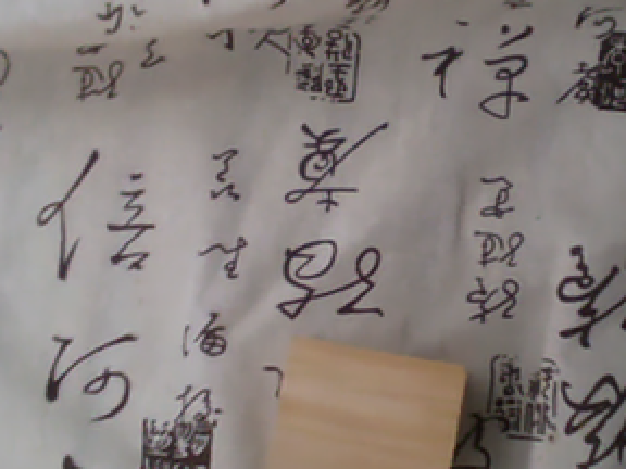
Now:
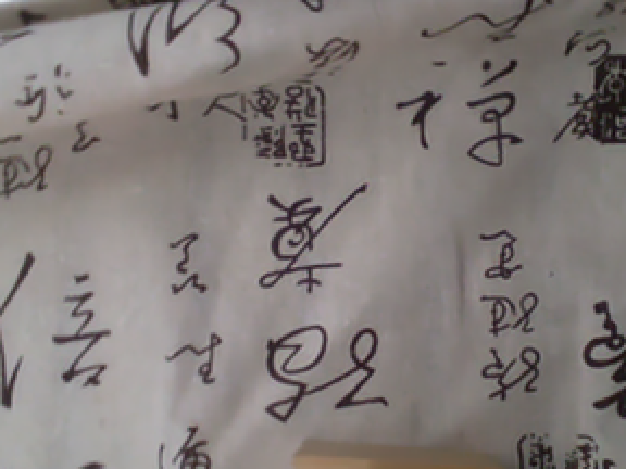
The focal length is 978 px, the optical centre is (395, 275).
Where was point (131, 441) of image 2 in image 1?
[162, 320]
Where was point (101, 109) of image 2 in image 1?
[167, 30]
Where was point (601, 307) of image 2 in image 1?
[576, 250]
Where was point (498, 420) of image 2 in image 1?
[476, 339]
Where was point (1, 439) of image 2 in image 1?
[54, 306]
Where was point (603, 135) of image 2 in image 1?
[601, 102]
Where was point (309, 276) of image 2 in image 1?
[328, 197]
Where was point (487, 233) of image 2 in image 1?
[488, 177]
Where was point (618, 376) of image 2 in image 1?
[584, 312]
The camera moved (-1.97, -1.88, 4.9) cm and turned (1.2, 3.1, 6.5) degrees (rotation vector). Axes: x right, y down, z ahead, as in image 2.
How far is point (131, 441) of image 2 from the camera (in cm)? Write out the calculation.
In image 1: (162, 320)
Lens distortion: small
Without the rotation = (162, 320) rotated by (-1.2, -3.1, -6.5) degrees = (113, 371)
Shift in y = 371 - 441 = -70 px
Pixels from centre = 371 - 275 = 96 px
Depth = (focal length * move down - pixels from centre * move ahead) / shift = (978 * (-1.88) - 96 * 4.9) / (-70) = (-1838.64 - 470.4) / (-70) = -2309.04 / (-70) = 33.0 cm
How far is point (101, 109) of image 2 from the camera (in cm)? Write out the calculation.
In image 1: (167, 30)
Lens distortion: small
Without the rotation = (167, 30) rotated by (-1.2, -3.1, -6.5) degrees = (86, 79)
Shift in y = 79 - 109 = -30 px
Pixels from centre = 79 - 275 = -196 px
Depth = (focal length * move down - pixels from centre * move ahead) / shift = (978 * (-1.88) - (-196) * 4.9) / (-30) = (-1838.64 - (-960.4)) / (-30) = -878.24 / (-30) = 29.3 cm
